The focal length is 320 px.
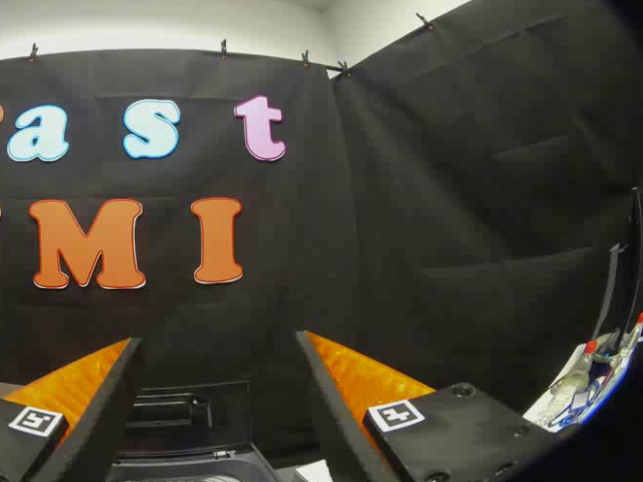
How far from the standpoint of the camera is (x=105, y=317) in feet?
2.706

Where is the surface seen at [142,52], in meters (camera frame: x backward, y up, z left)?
(-0.959, 0.924, 0.692)

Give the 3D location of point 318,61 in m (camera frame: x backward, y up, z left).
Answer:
(-1.505, 1.112, -0.060)

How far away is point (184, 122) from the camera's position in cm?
101.2

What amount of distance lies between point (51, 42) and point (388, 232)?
2.360 metres

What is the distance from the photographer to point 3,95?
63.3 cm

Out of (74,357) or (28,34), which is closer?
(74,357)

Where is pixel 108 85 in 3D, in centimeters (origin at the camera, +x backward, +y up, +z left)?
(-87.6, 69.4, 77.5)

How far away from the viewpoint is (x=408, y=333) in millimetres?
1139

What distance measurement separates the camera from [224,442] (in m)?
0.552

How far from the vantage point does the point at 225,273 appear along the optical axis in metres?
1.027

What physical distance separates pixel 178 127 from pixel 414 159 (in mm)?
901

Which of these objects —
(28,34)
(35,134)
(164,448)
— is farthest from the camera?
(28,34)

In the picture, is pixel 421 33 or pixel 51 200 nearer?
pixel 51 200

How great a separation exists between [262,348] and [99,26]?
2424 millimetres

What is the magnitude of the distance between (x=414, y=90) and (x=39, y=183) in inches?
58.08

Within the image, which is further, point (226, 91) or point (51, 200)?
point (226, 91)

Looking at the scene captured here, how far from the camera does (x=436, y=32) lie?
0.984m

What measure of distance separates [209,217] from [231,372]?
0.653m

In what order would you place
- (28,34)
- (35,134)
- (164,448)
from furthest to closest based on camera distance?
1. (28,34)
2. (35,134)
3. (164,448)

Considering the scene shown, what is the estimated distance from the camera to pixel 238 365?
105.0cm

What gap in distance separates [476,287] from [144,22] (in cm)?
256.6

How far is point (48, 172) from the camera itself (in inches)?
29.27
